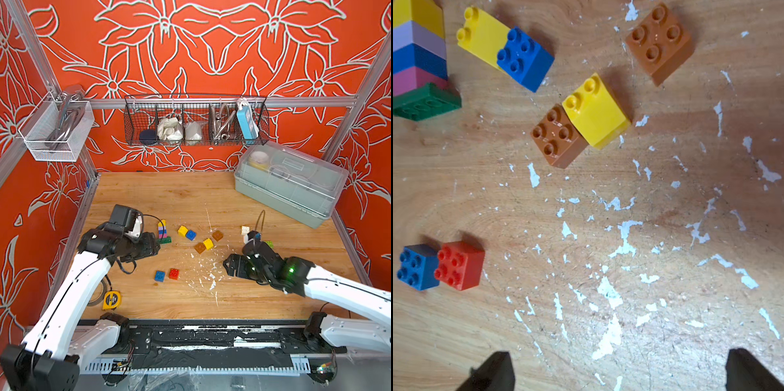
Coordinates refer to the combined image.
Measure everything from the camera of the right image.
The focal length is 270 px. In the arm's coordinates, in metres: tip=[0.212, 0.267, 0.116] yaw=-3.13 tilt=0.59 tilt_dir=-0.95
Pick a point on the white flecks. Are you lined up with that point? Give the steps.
White flecks: pixel (609, 329)
Where the gripper would land: (673, 289)
Error right in the image ≈ -0.049 m
Error up in the image ≈ -0.034 m
Image right, in the arm's axes = (cos(yaw), sin(yaw)) = (cos(-3.13), sin(-3.13)) = (-1.000, -0.012)
Image up, in the arm's axes = (-sin(yaw), cos(yaw)) = (0.012, -1.000)
Move = error right * image right + error up * image up = -0.049 * (-1.000, -0.012) + (-0.034) * (0.012, -1.000) = (0.049, 0.035) m
New position = tip + move = (0.212, 0.267) + (0.049, 0.035) = (0.261, 0.302) m
Length of the move = sqrt(0.049^2 + 0.035^2) = 0.060 m
Lined up (within 0.02 m)? 0.060 >= 0.02, so no
